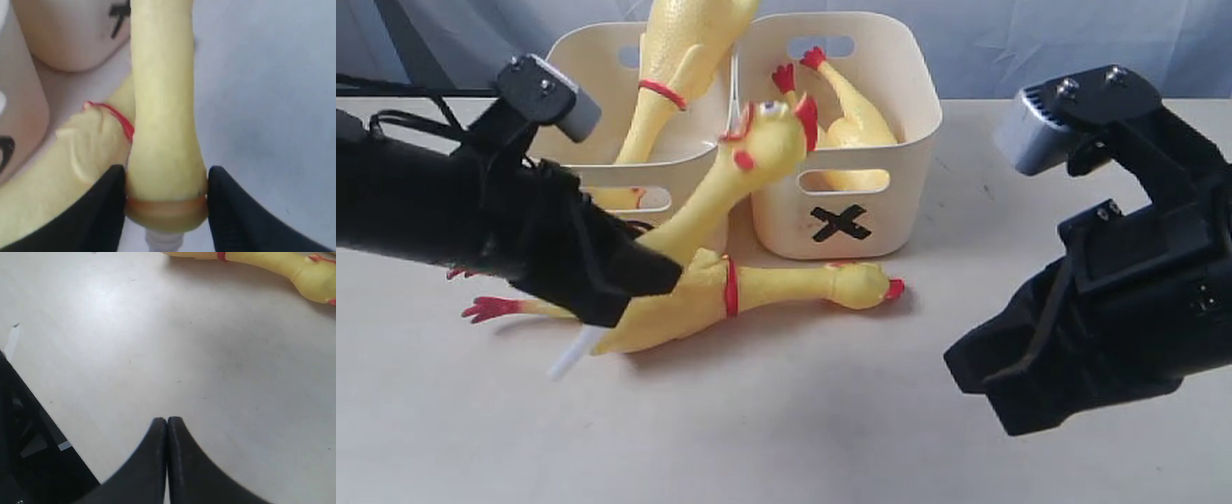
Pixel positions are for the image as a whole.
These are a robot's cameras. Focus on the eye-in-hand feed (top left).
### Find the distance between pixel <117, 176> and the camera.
10.5 cm.

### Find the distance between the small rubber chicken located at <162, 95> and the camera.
10.6 cm.

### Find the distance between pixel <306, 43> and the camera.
37.4 cm.

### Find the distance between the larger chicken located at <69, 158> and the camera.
18.5 cm.

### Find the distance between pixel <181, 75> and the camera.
10.9 cm.

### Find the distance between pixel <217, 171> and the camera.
11.1 cm.

